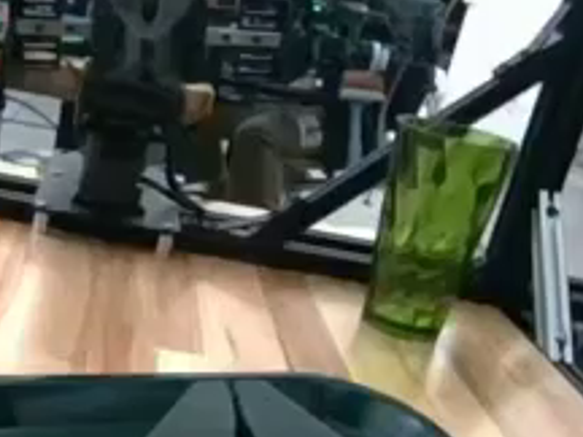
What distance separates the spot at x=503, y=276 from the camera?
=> I'd say 31.9 inches.
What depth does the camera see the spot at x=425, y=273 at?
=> It's roughly 27.4 inches from the lens.
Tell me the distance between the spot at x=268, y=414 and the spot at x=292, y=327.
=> Straight line: 22.4 inches.
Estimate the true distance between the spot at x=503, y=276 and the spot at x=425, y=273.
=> Approximately 5.6 inches.
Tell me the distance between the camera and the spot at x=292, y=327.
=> 26.0 inches from the camera.
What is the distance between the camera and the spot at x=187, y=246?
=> 30.0 inches or so.
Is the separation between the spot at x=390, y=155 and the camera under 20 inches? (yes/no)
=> No.
